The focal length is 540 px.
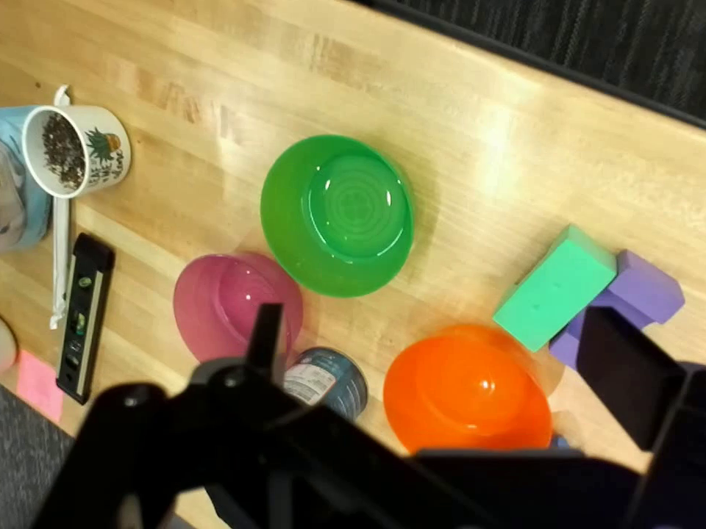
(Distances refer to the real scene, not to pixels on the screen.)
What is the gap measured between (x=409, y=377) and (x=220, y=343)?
18.9 cm

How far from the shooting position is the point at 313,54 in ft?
1.308

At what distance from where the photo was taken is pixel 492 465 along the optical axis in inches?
3.66

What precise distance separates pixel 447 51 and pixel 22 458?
3.301m

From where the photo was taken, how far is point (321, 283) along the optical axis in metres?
0.418

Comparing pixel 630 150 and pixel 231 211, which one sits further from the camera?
pixel 231 211

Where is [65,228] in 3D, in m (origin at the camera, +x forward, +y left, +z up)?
(0.563, 0.306, 0.039)

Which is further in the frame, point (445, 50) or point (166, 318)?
point (166, 318)

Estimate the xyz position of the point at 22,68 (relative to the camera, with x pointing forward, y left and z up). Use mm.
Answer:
(525, 328, 195)

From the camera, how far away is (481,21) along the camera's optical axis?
121.6cm

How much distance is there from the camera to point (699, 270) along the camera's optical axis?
340 mm

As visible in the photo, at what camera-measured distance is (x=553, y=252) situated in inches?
13.19

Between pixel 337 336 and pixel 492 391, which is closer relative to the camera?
pixel 492 391

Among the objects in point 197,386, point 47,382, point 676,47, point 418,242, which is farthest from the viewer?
point 676,47

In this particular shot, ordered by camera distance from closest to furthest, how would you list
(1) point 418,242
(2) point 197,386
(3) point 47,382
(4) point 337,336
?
(2) point 197,386 → (1) point 418,242 → (4) point 337,336 → (3) point 47,382

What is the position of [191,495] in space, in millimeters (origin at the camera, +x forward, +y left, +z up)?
(628, 190, -272)

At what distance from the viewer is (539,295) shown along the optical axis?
0.346 m

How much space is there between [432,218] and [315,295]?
0.129 metres

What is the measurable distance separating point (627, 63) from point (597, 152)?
93.8 cm

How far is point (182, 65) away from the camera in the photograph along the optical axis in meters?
0.449

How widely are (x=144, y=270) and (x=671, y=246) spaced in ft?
1.507

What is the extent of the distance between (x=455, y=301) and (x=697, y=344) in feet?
0.515

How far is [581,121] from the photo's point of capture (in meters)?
0.340
